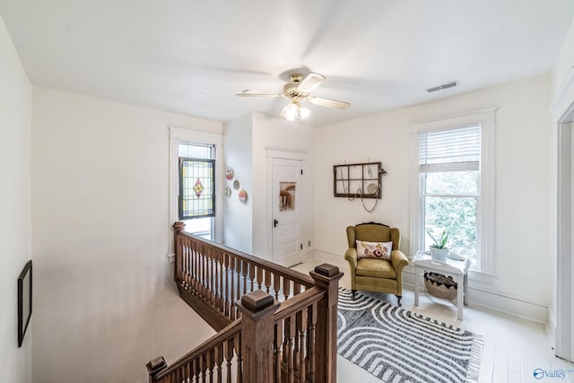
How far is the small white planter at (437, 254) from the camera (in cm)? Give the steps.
Edge pixels: (429, 250), (448, 253)
Real size ≈ 24.1 cm
Size in pixels = √((448 − 429)² + (253 − 250)²) = 19 px
Focal length ≈ 230 px
Distance from the camera = focal length × real size ÷ size in pixels = 230 × 24.1 ÷ 19 = 291.7 cm
